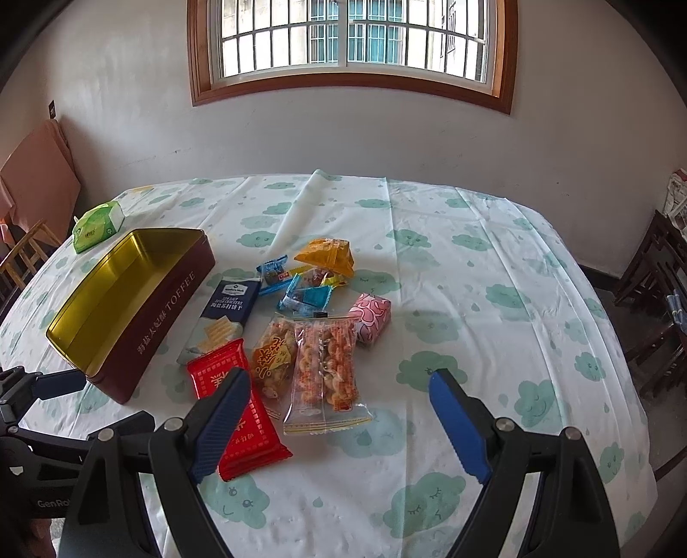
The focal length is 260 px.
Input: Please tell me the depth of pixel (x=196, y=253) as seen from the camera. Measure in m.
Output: About 0.291 m.
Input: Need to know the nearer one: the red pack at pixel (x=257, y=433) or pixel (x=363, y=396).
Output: The red pack at pixel (x=257, y=433).
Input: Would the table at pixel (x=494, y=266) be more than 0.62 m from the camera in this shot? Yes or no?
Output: No.
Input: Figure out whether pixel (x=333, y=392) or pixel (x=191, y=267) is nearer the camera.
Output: Pixel (x=333, y=392).
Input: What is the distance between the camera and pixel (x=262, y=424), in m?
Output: About 0.173 m.
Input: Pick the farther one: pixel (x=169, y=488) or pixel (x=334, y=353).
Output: Pixel (x=334, y=353).
